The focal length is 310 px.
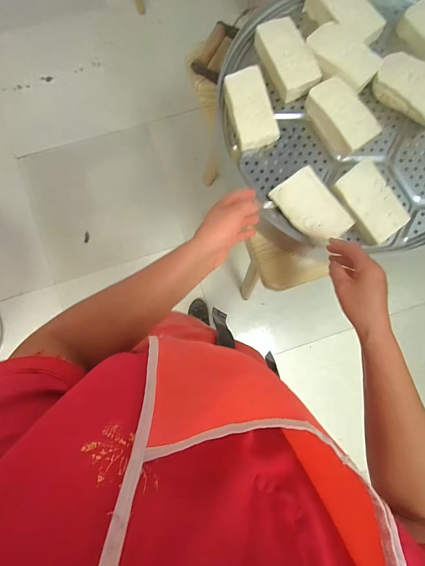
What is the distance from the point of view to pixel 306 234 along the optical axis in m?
0.553

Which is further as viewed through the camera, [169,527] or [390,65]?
[390,65]

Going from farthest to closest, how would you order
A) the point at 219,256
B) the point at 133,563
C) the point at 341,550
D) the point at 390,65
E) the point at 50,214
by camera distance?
1. the point at 50,214
2. the point at 390,65
3. the point at 219,256
4. the point at 341,550
5. the point at 133,563

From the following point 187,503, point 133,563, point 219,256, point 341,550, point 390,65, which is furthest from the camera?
point 390,65

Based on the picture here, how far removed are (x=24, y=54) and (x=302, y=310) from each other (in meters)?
1.685

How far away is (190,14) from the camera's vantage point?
5.032ft

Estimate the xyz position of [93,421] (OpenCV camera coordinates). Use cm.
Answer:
(-7.4, 8.6, 19.0)

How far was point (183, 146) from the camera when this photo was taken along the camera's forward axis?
4.527 ft

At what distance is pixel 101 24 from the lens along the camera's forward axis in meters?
1.425

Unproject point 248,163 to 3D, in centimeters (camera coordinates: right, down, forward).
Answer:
(6.9, -22.8, 58.5)

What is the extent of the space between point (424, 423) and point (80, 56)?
1.845 m

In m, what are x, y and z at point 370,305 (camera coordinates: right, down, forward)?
(0.200, 0.029, 0.386)

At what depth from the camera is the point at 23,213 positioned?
4.406ft

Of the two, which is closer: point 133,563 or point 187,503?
point 133,563

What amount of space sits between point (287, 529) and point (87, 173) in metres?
1.496

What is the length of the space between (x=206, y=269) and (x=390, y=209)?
0.378m

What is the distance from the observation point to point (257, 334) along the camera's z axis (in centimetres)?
136.6

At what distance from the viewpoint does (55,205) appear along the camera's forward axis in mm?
1364

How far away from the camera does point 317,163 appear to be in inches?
23.06

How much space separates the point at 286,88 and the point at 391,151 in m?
0.238

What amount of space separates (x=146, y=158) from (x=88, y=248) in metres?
0.492

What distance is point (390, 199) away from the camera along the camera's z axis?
0.548 meters

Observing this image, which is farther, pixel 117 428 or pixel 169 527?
pixel 117 428
